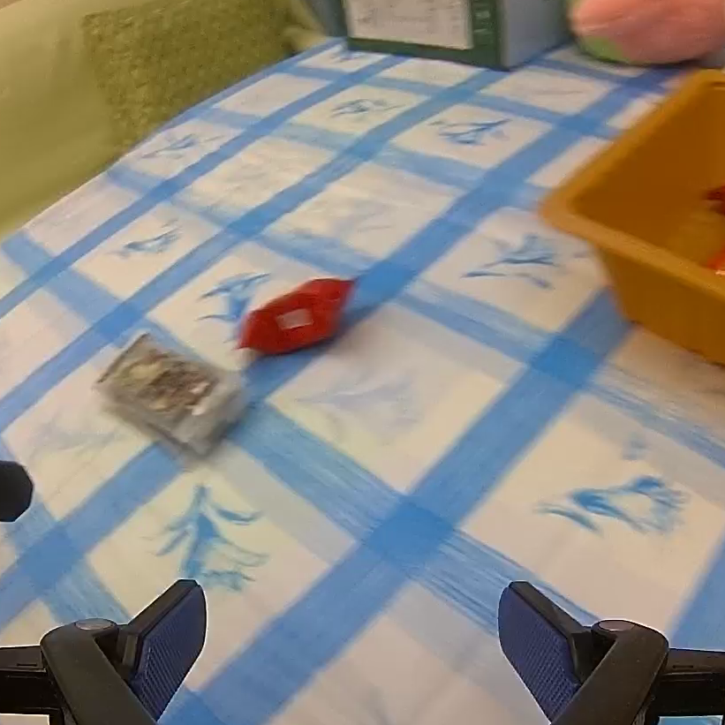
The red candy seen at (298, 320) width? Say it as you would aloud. Three centimetres.
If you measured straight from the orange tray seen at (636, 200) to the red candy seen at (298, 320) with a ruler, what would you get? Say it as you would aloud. Eighteen centimetres.
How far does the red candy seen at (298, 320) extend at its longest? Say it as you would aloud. Six centimetres.
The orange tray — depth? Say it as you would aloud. Thirty centimetres.
